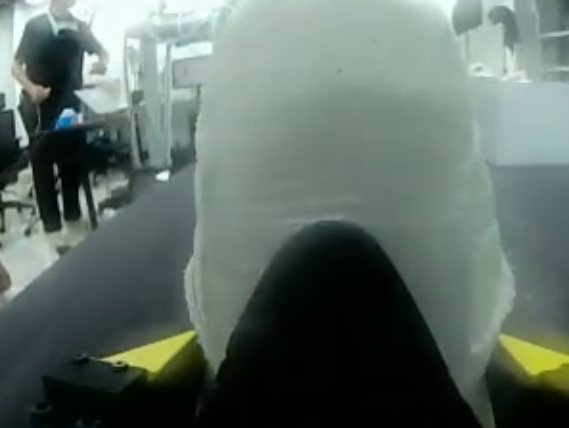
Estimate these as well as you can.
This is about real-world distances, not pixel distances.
Q: distance between the point at (60, 202) and the point at (529, 348)? Use a full sentence.
Answer: Measured in 3D, the distance from the point at (60, 202) to the point at (529, 348) is 292.4 centimetres.
From the camera, how far is the point at (428, 304)? Use a full sentence.
Answer: From where the picture was taken, the point at (428, 304) is about 8.0 centimetres away.
How far into the scene is the point at (529, 348), counting from the camera? Use a full sentence.
Answer: In this image, the depth of the point at (529, 348) is roughly 8.8 centimetres.
Looking at this photo, is the point at (560, 75) farther from the camera than the point at (497, 359)?
Answer: Yes
